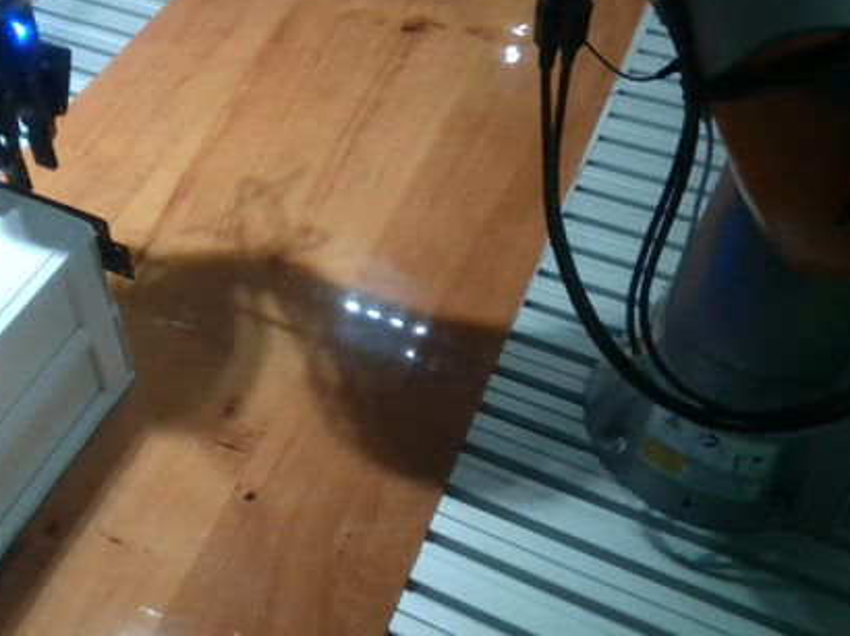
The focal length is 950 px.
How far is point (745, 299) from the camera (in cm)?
66.3
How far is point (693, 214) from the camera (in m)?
0.701
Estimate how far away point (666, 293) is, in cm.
70.7
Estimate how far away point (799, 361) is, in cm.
64.9
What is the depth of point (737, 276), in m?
0.668
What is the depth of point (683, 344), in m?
0.692
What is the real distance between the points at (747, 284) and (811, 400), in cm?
9.2
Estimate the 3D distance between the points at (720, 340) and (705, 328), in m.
0.013
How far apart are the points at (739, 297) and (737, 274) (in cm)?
1.6
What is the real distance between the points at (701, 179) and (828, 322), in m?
0.132
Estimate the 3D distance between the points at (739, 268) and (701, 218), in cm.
4.6
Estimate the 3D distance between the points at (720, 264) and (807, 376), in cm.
9.4
